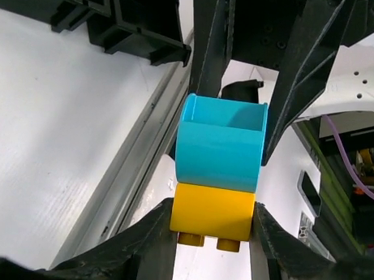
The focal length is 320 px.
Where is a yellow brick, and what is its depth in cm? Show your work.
Position in the image: (209, 212)
Edge pixels: (209, 235), (216, 187)
Span in the image = sqrt((216 - 209)**2 + (235 - 187)**2) = 49 px
Real span ~ 2.0 cm
Depth = focal length * real span / span in the image = 320 * 2.0 / 49 = 13.1 cm
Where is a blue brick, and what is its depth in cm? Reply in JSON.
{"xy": [219, 149], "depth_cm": 12.4}
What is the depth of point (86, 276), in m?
0.059
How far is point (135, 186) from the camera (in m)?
0.490
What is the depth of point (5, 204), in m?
0.338
